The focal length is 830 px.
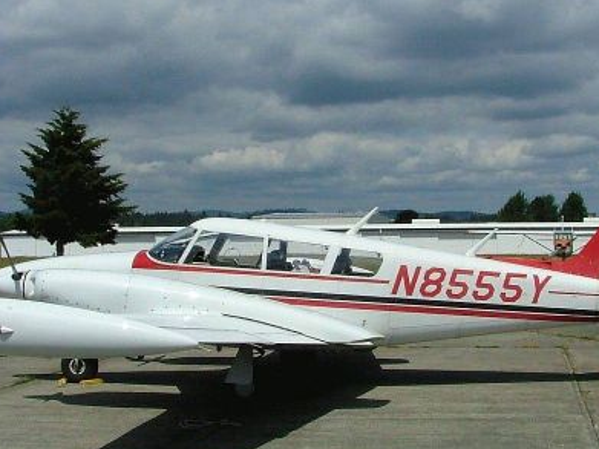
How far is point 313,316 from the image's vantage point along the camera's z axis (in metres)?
10.9

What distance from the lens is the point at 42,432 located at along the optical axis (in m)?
9.50

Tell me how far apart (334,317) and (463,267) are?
6.34 feet

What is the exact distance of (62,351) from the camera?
329 inches

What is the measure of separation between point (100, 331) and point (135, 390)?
397 centimetres

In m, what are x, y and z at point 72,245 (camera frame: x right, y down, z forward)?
(-15.45, 1.47, 57.87)

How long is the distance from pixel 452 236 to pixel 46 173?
2834 cm

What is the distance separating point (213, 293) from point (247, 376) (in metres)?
1.13

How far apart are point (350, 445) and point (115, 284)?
12.6ft

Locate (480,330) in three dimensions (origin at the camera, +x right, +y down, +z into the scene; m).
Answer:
(2.53, 1.48, 11.54)

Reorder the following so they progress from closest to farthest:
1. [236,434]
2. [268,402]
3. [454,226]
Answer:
[236,434]
[268,402]
[454,226]

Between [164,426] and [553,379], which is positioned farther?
[553,379]

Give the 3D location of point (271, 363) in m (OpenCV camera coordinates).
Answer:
(-0.45, 2.29, 13.71)

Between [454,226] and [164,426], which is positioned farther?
[454,226]

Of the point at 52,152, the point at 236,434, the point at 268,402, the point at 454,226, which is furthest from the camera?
the point at 454,226

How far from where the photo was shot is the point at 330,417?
1006cm

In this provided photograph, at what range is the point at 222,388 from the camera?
12034 millimetres

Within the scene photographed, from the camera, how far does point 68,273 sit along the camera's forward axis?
1131 centimetres

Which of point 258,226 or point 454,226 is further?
point 454,226

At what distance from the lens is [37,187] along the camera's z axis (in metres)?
43.9

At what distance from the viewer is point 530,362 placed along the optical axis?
13.8 metres

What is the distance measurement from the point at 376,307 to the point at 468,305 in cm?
128

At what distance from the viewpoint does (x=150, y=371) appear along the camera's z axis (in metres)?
13.6
